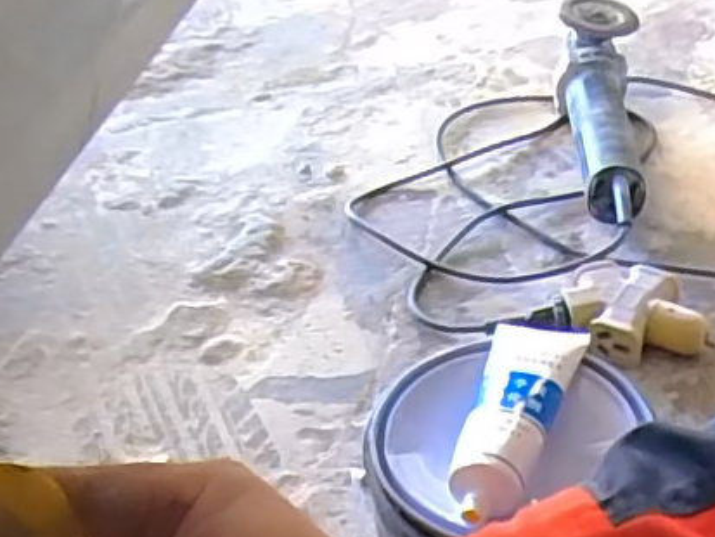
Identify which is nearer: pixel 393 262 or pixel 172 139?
pixel 393 262

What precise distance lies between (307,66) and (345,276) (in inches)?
18.75

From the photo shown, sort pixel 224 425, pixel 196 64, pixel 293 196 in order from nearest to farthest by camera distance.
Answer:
pixel 224 425
pixel 293 196
pixel 196 64

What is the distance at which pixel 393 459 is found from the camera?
513mm

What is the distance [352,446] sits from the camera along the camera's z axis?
742 millimetres

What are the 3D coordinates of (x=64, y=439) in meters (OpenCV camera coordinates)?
(-0.235, 0.137, 0.788)

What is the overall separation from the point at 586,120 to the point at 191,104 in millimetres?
522

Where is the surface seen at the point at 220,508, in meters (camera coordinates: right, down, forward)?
(-0.043, 0.075, 0.306)

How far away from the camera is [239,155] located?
1138 millimetres

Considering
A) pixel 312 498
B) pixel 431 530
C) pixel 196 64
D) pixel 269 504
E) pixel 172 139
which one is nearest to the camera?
pixel 269 504

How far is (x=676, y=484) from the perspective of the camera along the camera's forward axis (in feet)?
1.018

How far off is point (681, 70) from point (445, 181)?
1.180ft

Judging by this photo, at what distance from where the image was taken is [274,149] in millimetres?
1144

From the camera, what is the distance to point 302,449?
0.745m

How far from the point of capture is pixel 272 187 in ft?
3.500

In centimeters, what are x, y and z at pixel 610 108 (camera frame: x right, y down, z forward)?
(25.7, -16.3, 99.1)

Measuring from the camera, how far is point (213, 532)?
30.1cm

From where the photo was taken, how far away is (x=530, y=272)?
888 millimetres

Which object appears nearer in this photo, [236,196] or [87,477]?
[87,477]

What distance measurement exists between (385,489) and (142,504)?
0.207 metres

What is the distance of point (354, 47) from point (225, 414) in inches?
27.77

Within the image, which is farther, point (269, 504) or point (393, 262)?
point (393, 262)

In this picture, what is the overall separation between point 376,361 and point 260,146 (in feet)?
1.382
